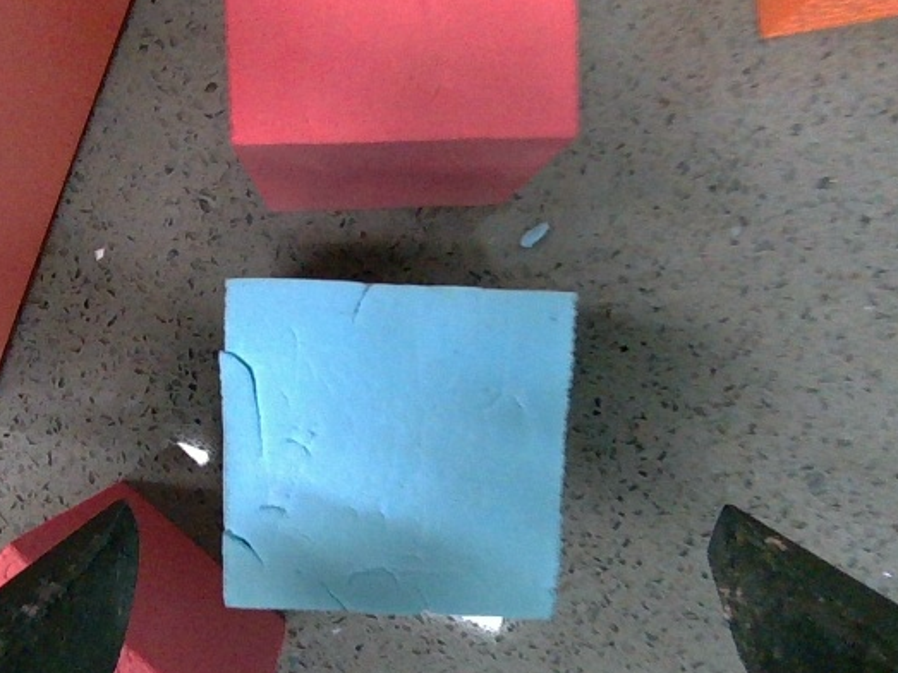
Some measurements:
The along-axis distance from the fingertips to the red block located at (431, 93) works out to 44 mm.
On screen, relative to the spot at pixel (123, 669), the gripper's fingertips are higher.
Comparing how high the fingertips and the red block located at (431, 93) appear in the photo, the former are lower.
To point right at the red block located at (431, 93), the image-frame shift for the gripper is up.
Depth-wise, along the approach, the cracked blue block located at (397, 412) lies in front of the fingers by 22 mm.
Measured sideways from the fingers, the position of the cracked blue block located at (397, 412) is 3 mm left.
